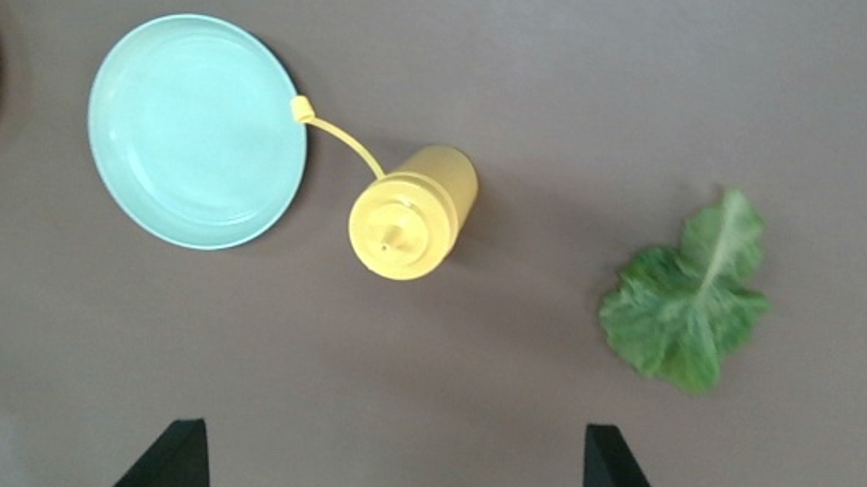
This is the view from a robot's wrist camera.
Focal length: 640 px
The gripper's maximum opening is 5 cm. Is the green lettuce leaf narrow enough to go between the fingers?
No
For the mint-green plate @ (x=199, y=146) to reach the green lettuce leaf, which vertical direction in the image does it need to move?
Down
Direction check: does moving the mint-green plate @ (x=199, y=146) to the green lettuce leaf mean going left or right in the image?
Right
